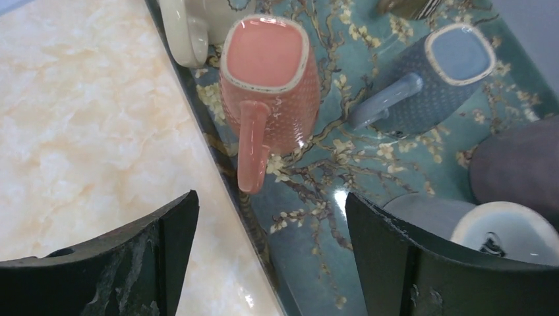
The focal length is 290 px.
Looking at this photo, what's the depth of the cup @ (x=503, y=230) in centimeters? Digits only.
15.7
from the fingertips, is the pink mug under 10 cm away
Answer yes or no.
Yes.
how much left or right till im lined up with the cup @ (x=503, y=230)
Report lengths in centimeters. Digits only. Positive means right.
+12.9
